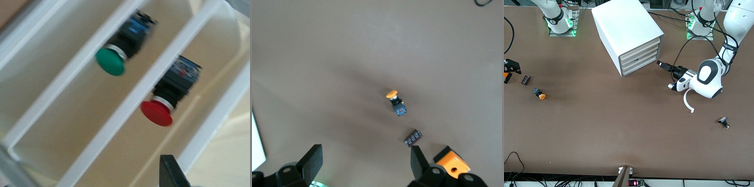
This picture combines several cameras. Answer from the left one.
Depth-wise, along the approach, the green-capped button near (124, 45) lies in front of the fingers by 14.2 centimeters.
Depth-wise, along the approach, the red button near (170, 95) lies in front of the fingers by 12.5 centimeters.
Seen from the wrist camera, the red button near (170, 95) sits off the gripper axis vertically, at 1.3 centimeters up.
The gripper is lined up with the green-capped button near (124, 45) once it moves 3.9 centimeters right and 6.5 centimeters up.
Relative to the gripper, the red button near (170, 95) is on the right.
